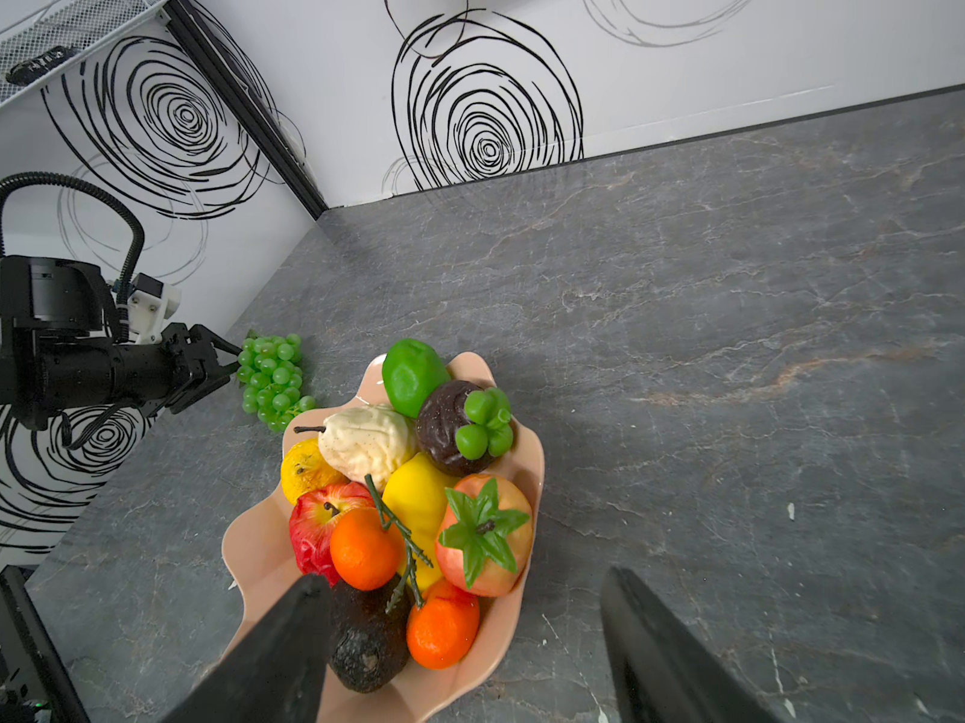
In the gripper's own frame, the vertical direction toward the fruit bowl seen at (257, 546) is down.
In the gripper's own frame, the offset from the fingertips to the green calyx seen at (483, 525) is 11 millimeters to the right, 69 millimeters down and 80 millimeters forward.
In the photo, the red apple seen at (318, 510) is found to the left of the gripper.
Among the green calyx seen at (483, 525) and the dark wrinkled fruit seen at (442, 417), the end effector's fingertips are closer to the green calyx.
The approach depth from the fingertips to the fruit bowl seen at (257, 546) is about 159 millimeters.
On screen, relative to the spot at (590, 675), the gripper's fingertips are higher.
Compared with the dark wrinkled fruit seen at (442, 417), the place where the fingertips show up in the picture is lower.
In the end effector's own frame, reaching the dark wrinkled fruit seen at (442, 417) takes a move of 11 millimeters to the left, 60 millimeters down and 153 millimeters forward.
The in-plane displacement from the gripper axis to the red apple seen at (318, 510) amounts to 99 millimeters to the left and 129 millimeters down.
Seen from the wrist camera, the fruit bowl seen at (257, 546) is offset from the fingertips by 157 millimeters to the left.
